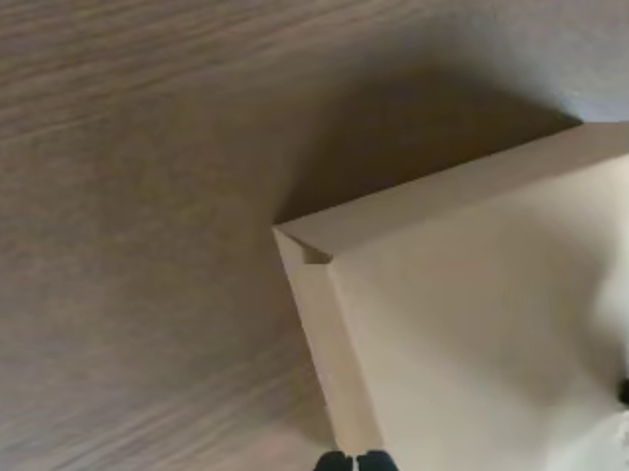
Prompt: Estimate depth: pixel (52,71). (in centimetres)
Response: Maybe 28.7 centimetres.

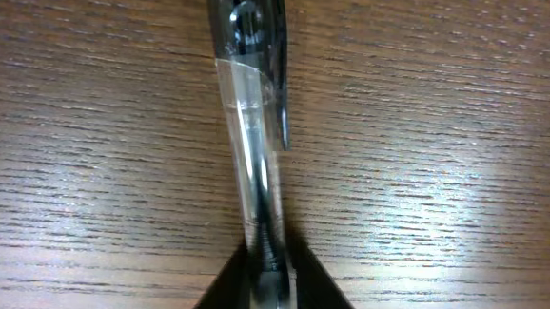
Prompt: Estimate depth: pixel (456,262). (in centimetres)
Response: Maybe 10.4 centimetres.

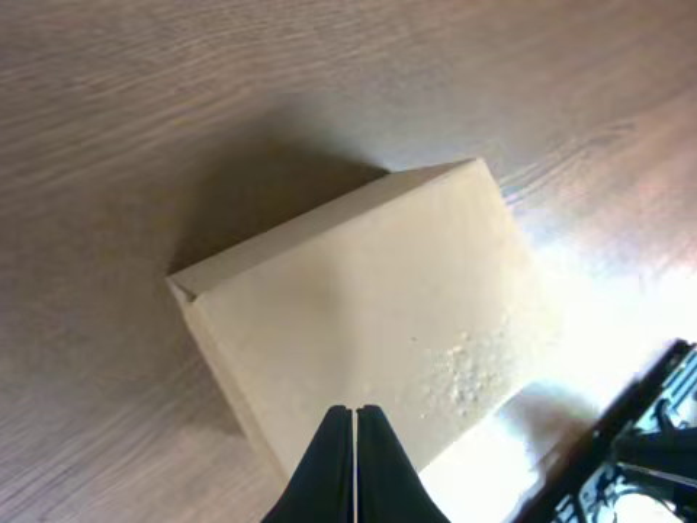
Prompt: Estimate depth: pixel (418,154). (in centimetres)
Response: Maybe 39.7 centimetres.

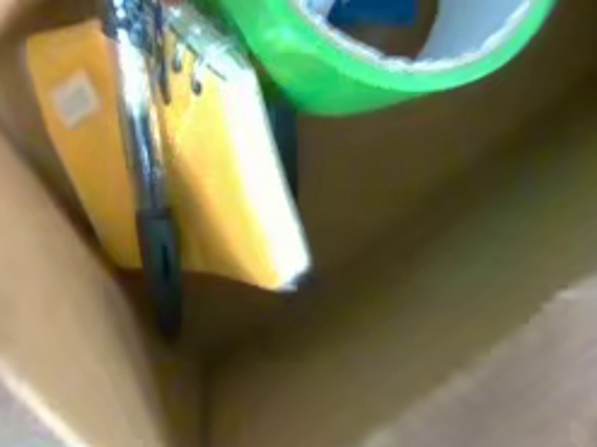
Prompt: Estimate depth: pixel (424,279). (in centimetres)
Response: Maybe 22.7 centimetres.

